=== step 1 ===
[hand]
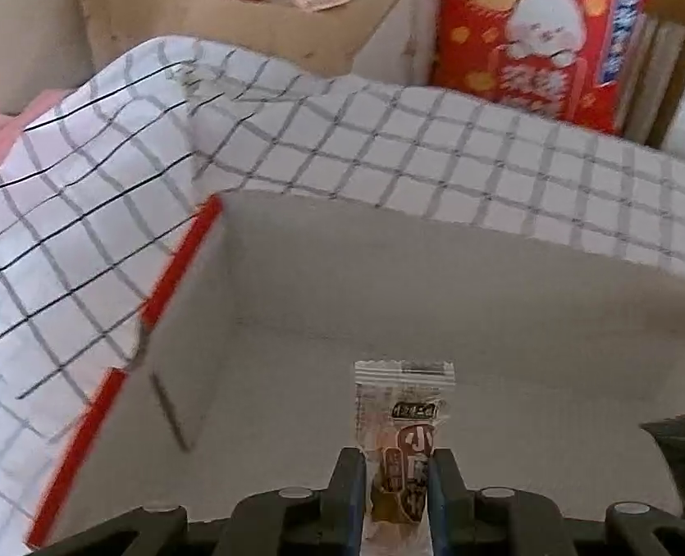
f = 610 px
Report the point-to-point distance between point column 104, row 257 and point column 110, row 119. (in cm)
14.6 cm
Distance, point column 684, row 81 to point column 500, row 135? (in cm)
62.9 cm
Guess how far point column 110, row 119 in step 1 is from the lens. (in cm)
49.8 cm
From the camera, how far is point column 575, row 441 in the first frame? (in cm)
33.1 cm
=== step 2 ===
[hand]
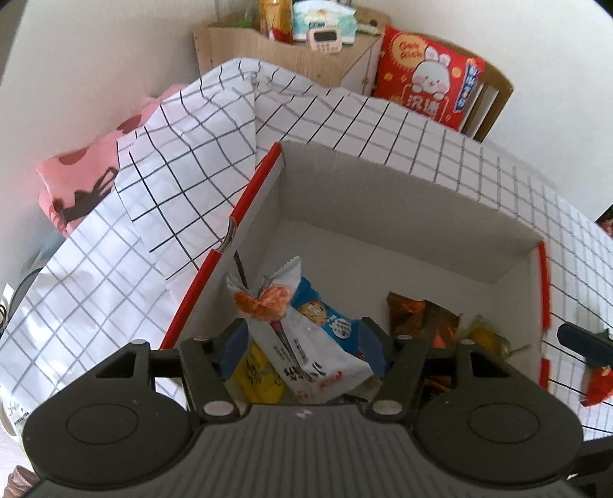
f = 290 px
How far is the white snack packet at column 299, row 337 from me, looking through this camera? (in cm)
19.1 cm
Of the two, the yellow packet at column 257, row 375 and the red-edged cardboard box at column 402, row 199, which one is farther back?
the red-edged cardboard box
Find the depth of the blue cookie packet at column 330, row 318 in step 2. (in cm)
23.1 cm
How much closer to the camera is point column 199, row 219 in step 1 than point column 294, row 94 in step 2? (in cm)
12.5 cm
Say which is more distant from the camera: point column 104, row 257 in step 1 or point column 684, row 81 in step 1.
point column 684, row 81 in step 1
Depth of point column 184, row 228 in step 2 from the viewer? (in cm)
31.1 cm
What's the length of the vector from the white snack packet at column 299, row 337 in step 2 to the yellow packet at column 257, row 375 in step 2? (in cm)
5.2 cm
